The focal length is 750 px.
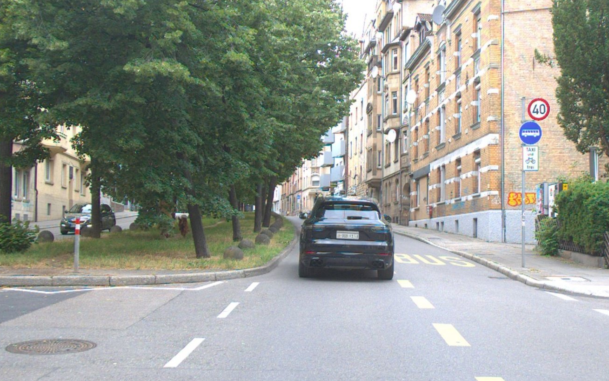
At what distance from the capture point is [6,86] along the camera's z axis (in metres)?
16.3

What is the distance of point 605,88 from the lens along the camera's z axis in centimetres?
2278

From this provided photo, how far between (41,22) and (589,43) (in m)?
15.1

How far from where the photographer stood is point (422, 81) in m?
49.1

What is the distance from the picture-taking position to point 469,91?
36800mm

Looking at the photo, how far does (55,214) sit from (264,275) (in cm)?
4213

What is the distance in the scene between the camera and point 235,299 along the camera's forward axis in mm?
11904

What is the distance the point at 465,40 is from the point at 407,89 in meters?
17.6

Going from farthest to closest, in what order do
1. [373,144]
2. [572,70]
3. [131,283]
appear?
[373,144], [572,70], [131,283]

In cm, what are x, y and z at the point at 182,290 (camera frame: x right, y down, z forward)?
(-208, 163, 1301)

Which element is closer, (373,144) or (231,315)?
(231,315)

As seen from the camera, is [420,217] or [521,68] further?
[420,217]

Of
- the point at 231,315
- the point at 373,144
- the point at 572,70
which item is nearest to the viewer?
the point at 231,315

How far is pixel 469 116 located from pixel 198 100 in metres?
20.7

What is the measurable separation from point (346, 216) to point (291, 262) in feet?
14.6

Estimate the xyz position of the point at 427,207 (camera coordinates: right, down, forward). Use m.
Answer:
(7.94, 1.09, 48.08)

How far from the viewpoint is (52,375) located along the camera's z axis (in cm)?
673

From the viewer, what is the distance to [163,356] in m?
7.45

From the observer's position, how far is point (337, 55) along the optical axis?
80.2 ft

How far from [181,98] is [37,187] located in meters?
36.6

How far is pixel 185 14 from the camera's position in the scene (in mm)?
15383

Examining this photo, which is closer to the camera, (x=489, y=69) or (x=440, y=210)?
(x=489, y=69)

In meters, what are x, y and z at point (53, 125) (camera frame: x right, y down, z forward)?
(-5.25, -1.29, 16.22)
